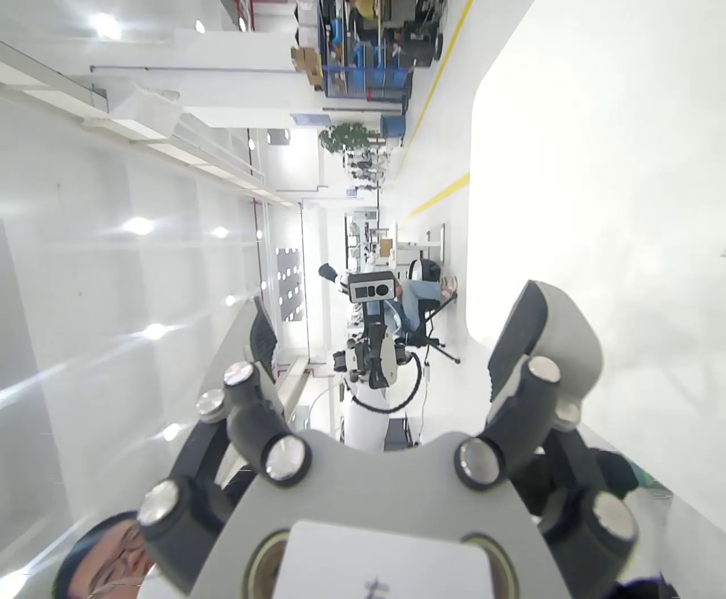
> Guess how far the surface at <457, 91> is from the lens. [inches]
Estimated at 98.0 inches.
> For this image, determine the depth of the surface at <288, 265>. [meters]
Its depth is about 7.036 meters.
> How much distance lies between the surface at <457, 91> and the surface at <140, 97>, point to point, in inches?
My estimate is 177.4 inches.
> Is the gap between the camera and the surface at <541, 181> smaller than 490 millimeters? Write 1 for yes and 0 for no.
1
